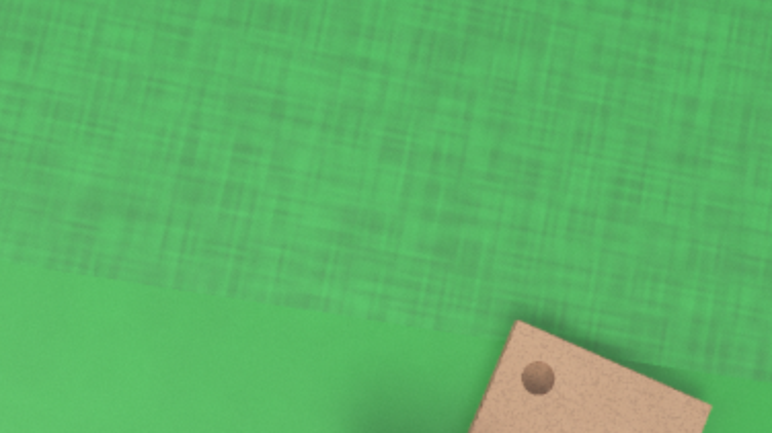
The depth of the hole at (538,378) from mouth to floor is 0.8 centimeters.
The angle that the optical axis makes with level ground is 78 deg.
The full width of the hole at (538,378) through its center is 1.5 centimeters.
